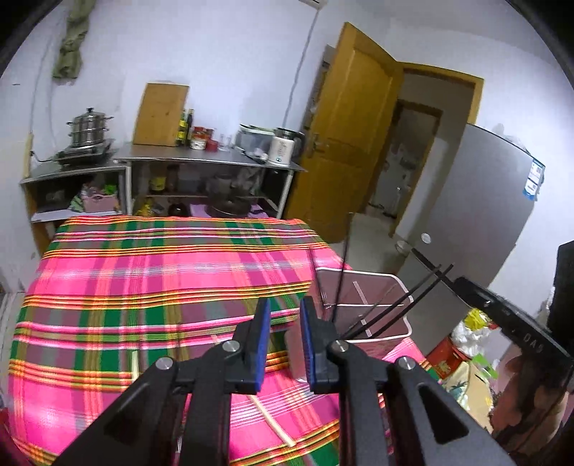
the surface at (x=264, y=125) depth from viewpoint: 152.9 centimetres
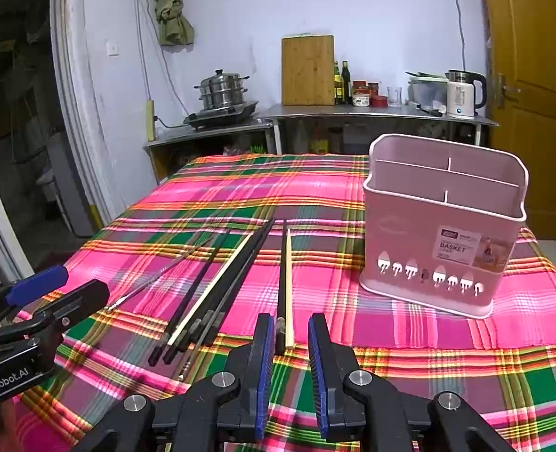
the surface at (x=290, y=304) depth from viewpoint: 27.2 centimetres
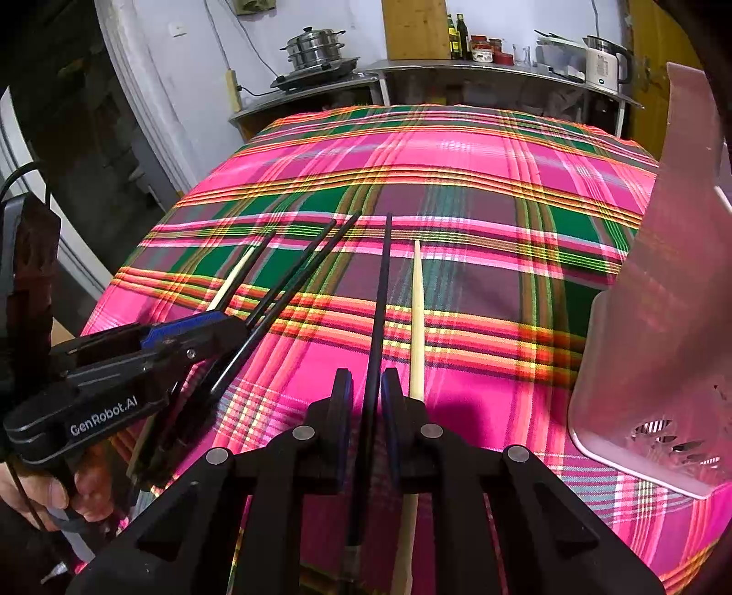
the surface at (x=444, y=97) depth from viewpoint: 104.1 centimetres
